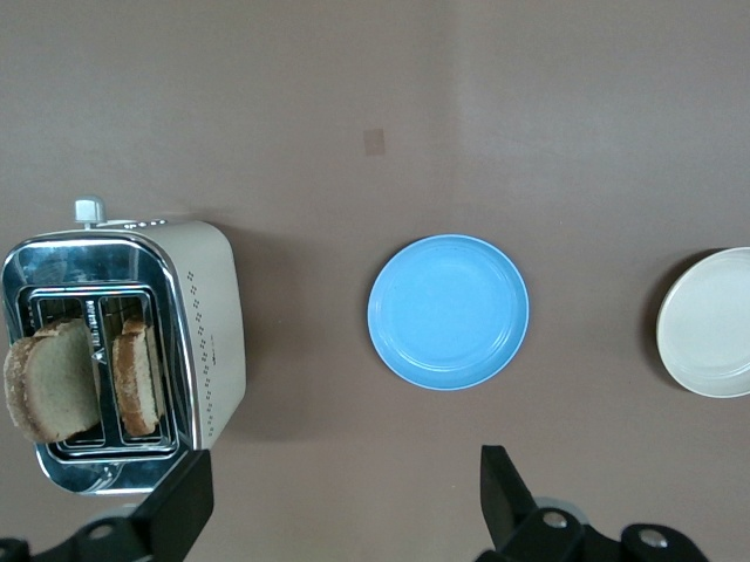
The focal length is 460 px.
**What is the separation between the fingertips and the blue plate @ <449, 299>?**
Roughly 419 mm

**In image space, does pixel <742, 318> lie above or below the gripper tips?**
Above

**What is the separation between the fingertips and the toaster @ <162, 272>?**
Roughly 288 mm

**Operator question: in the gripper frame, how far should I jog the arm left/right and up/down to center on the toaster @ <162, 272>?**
173 mm left, 55 mm up

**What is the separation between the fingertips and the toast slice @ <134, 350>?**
Roughly 278 mm

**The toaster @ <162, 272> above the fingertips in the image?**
Yes

